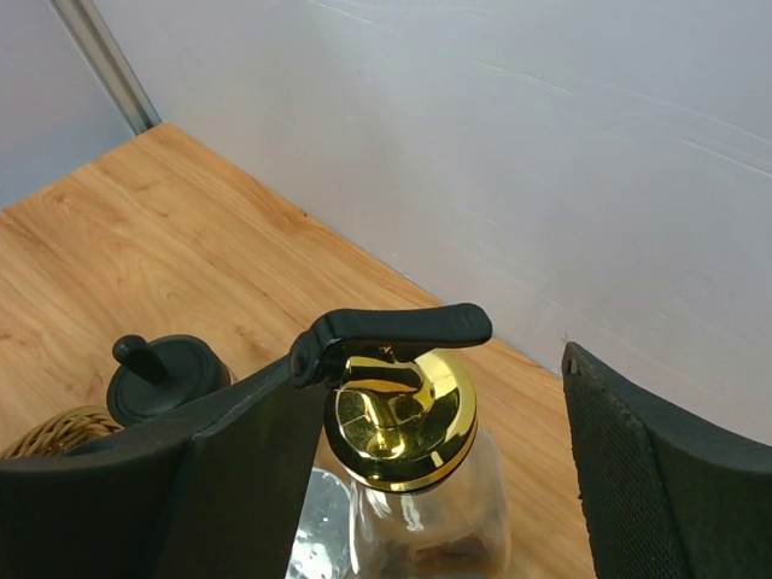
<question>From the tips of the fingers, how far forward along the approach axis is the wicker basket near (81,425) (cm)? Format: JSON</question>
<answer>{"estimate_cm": 6.4}</answer>
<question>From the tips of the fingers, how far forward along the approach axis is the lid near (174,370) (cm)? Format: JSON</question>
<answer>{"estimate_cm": 7.2}</answer>
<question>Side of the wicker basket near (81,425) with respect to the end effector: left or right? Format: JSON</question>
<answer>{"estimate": "left"}</answer>
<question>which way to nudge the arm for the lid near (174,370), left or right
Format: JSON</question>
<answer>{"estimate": "left"}</answer>
